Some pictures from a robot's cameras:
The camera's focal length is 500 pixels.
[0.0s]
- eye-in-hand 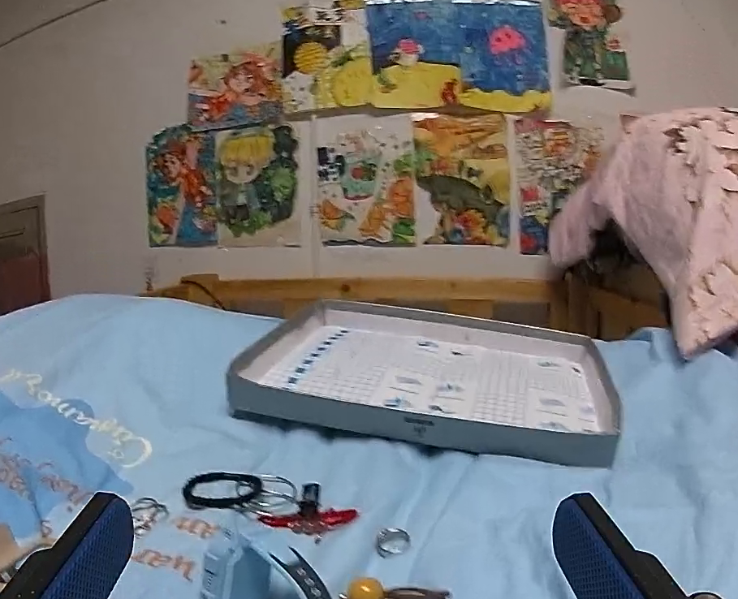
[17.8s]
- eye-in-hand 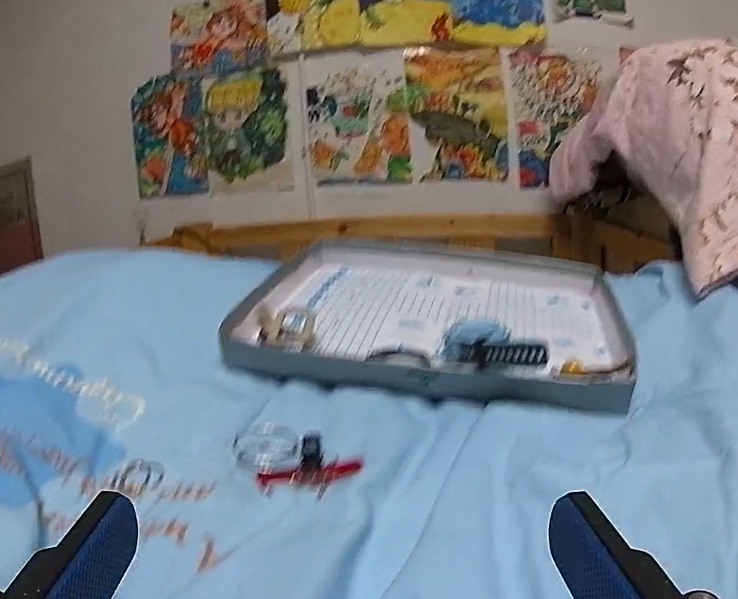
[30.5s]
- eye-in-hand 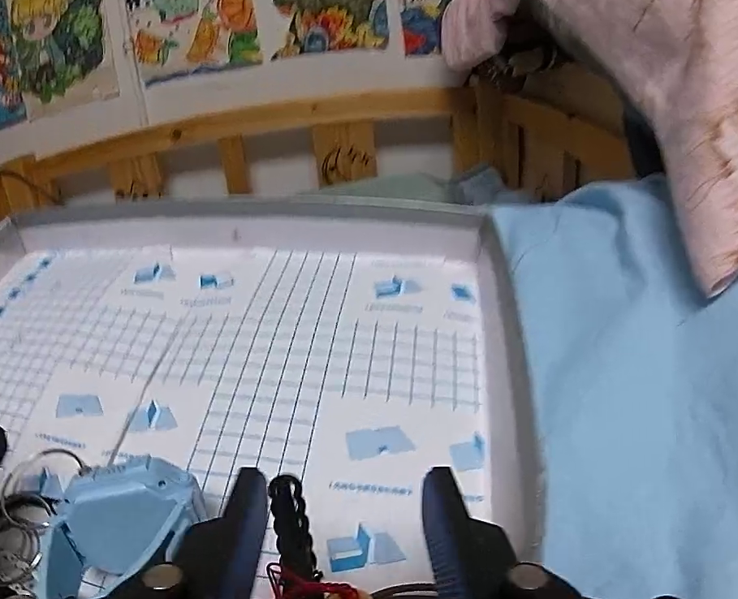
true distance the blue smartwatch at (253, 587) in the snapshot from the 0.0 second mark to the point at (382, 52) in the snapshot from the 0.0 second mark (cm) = 138
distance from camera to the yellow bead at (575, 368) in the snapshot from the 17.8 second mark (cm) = 37
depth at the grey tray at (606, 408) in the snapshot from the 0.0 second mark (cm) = 42
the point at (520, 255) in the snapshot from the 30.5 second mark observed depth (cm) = 28
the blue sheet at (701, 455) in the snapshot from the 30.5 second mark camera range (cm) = 15
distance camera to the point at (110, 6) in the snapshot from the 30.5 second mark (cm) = 82
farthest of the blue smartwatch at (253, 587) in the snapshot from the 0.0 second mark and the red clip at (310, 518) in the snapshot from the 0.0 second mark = red clip
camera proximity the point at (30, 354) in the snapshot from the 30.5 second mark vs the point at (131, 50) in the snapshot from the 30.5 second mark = point at (30, 354) in the snapshot from the 30.5 second mark
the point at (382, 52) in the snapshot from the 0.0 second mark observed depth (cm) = 129
